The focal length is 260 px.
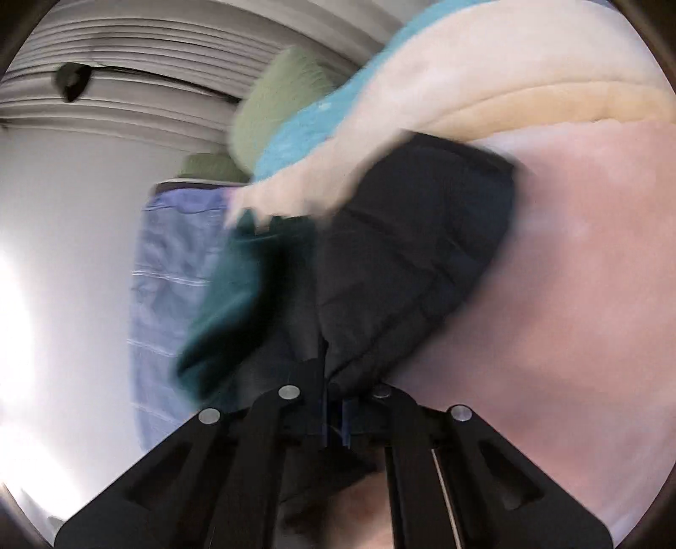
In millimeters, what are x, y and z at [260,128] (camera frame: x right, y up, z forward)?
(-197, 393, 598)

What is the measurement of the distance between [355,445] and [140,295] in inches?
44.16

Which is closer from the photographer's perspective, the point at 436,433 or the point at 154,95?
the point at 436,433

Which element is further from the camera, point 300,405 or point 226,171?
point 226,171

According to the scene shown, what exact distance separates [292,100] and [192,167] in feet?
2.198

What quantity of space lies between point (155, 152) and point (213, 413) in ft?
4.784

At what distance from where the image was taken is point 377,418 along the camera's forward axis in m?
0.070

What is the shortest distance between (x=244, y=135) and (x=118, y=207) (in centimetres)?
82.3

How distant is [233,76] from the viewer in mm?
620

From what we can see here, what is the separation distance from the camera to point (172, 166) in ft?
3.458

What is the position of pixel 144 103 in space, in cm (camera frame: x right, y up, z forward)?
(-77.4, 70.3, 66.5)

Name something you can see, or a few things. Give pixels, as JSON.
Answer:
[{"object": "black jacket", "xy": [406, 270]}]

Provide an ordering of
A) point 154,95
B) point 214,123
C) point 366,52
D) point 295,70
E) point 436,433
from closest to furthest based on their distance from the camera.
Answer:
point 436,433
point 295,70
point 366,52
point 154,95
point 214,123

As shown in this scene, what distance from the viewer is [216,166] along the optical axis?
967mm

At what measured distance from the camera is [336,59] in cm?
54.7

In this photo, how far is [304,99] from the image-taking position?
1.634 ft

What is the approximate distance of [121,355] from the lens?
0.878 meters

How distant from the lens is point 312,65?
465 mm
